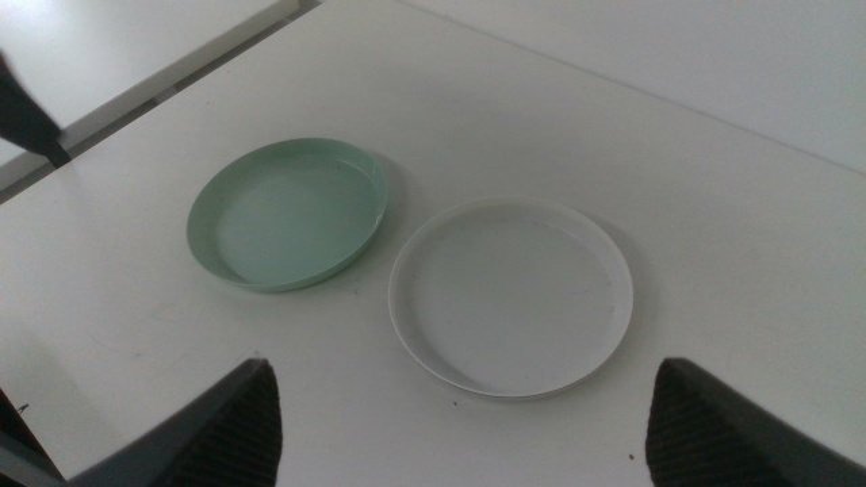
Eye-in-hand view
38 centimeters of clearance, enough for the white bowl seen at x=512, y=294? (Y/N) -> Y
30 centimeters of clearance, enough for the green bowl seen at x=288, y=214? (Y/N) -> Y
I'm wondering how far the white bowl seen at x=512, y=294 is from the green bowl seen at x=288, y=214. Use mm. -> 231 millimeters
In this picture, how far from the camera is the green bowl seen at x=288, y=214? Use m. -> 0.584 meters
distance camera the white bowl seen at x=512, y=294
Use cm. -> 49.2 centimeters
